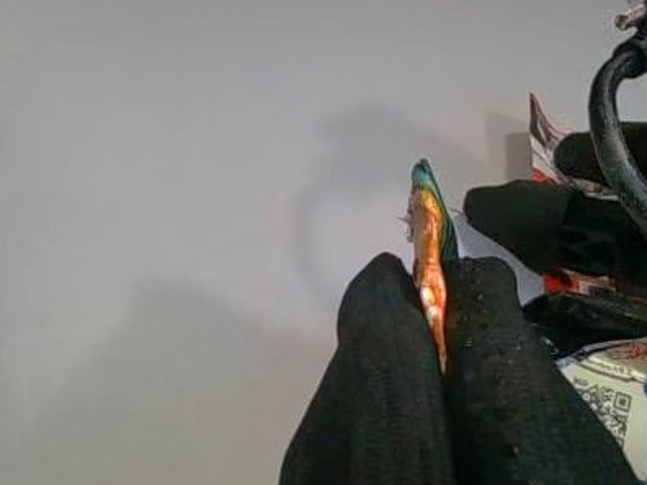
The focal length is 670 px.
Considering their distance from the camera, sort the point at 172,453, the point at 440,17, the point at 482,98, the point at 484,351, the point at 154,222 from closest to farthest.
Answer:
the point at 484,351
the point at 172,453
the point at 154,222
the point at 482,98
the point at 440,17

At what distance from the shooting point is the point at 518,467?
57mm

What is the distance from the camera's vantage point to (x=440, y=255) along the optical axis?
0.086 m

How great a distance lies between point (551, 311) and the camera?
107 mm

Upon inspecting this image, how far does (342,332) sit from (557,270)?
149 mm

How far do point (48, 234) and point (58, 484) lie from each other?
9.6 cm

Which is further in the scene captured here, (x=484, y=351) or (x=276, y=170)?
(x=276, y=170)

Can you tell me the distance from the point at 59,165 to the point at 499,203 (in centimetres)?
16.9

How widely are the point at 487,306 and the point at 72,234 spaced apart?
191mm

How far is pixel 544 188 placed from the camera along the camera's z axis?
0.213m

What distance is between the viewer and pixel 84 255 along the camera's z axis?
228 millimetres

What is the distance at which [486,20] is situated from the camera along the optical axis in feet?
1.475

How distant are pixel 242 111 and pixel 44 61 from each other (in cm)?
10.5

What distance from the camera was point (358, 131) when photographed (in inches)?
12.16

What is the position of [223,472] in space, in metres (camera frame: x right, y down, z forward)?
(-0.025, 0.059, 0.172)

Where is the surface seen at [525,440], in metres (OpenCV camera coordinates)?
(0.018, 0.018, 0.059)

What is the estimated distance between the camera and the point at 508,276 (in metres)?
0.088

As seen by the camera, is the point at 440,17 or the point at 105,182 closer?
the point at 105,182

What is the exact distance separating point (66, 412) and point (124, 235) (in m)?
0.073

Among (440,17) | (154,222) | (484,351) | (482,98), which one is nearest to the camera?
(484,351)

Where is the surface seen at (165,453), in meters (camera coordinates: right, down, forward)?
(-0.041, 0.055, 0.175)

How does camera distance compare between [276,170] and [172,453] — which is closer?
[172,453]

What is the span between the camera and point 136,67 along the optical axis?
33.7cm
